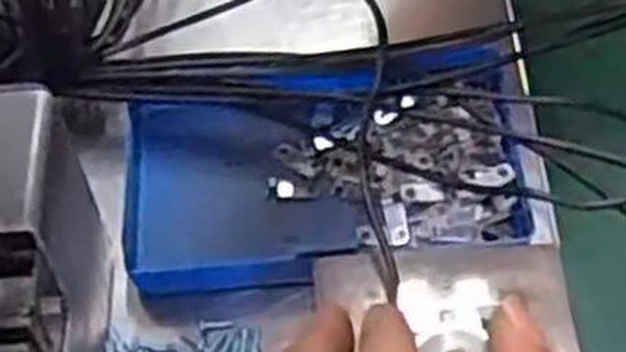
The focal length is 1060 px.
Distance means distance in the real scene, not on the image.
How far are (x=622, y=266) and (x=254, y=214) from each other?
0.367ft

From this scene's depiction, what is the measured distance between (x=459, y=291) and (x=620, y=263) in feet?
0.25

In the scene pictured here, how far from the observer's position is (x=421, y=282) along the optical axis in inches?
10.62

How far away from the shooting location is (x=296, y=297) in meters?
0.30

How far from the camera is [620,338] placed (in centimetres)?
31.2

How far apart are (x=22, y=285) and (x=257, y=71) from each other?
0.11 metres

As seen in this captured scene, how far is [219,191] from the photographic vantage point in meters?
0.32

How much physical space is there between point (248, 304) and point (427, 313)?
0.06 metres

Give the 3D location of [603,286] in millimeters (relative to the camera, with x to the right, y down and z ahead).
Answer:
(87, 33, 318)

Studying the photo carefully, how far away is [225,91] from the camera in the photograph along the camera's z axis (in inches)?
12.27

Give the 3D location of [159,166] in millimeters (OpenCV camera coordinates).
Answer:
(-47, -3, 323)

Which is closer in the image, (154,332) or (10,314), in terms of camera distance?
(10,314)

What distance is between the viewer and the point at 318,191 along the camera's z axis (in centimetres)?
31.4

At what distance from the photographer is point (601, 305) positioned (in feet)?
1.04

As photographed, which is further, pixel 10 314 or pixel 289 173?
pixel 289 173

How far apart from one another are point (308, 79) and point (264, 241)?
0.161 ft

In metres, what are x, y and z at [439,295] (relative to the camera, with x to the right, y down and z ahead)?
(0.032, 0.030, 0.268)

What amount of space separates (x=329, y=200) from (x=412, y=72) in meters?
0.04

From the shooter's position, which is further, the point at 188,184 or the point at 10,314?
the point at 188,184

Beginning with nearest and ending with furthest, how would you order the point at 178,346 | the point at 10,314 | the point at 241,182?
the point at 10,314, the point at 178,346, the point at 241,182

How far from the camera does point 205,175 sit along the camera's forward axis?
32.2 cm

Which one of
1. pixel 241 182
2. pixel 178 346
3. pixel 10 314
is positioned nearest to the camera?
pixel 10 314

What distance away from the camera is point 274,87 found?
12.31 inches
